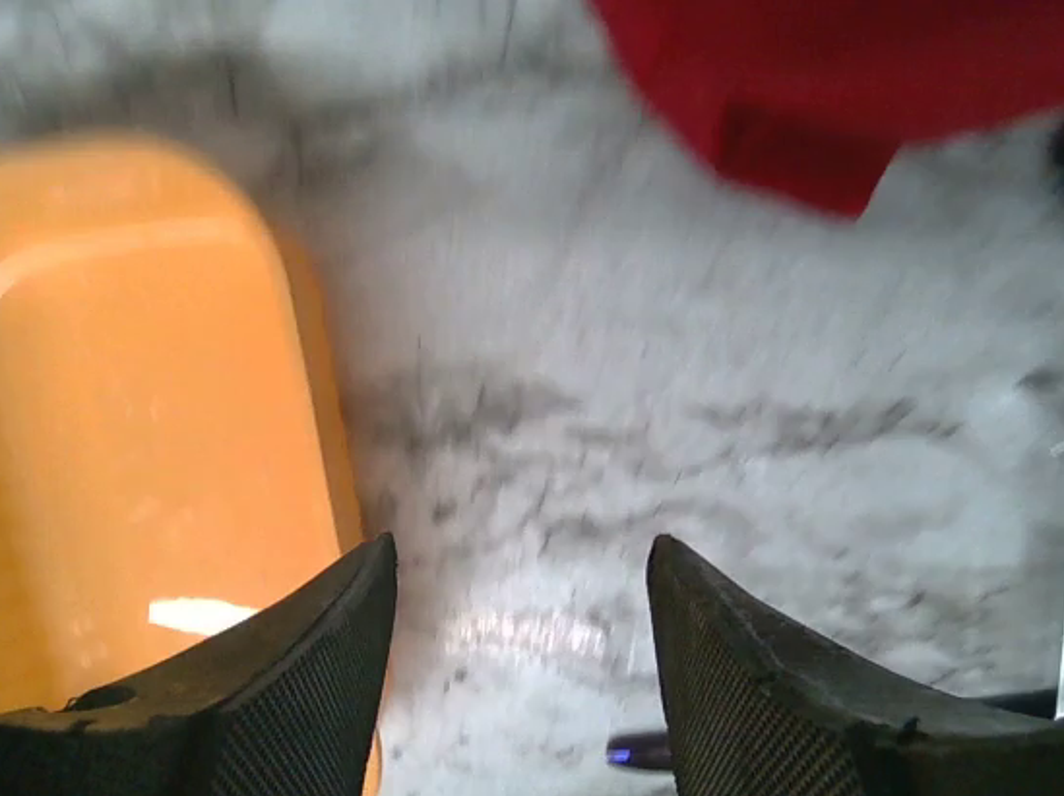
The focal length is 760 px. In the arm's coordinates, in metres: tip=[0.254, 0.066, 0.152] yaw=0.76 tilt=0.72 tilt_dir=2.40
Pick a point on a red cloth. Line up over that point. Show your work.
Red cloth: pixel (797, 95)
Spot straight below the gripper: (544, 458)
Gap right in the image ≈ 0.074 m
Gap up in the image ≈ 0.112 m
Image right, in the arm's axes = (cos(yaw), sin(yaw)) = (cos(0.76), sin(0.76)) = (0.725, 0.689)
Image up, in the arm's axes = (-sin(yaw), cos(yaw)) = (-0.689, 0.725)
Move = gap right * image right + gap up * image up = 0.074 * (0.725, 0.689) + 0.112 * (-0.689, 0.725) = (-0.024, 0.132) m
Goal = tip + move = (0.254, 0.066) + (-0.024, 0.132) = (0.230, 0.198) m
Distance to move = sqrt((-0.024)^2 + 0.132^2) = 0.134 m
Lined up to begin with (within 0.02 m)? 0.134 >= 0.02, so no
